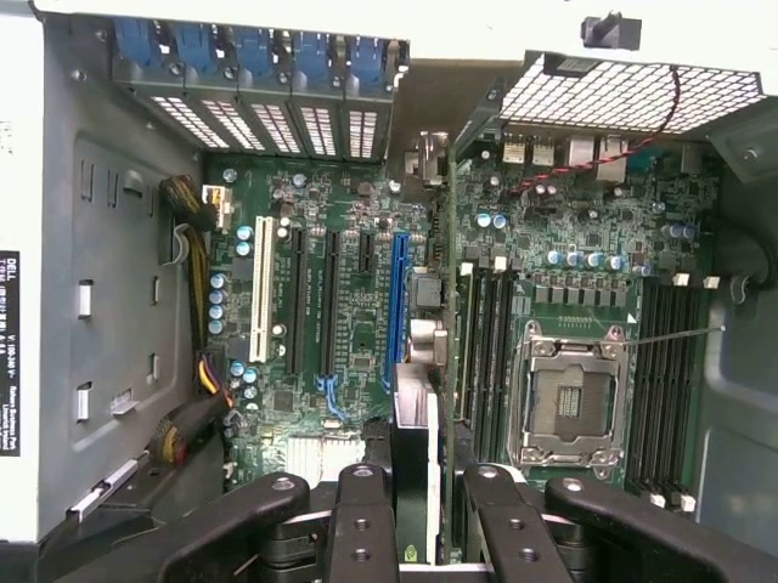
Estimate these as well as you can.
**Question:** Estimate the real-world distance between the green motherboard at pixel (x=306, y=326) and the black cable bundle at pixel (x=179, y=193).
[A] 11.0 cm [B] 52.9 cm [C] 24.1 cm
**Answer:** [A] 11.0 cm

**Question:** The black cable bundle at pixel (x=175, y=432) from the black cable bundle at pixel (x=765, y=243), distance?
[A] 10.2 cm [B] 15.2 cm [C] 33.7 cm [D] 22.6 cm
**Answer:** [C] 33.7 cm

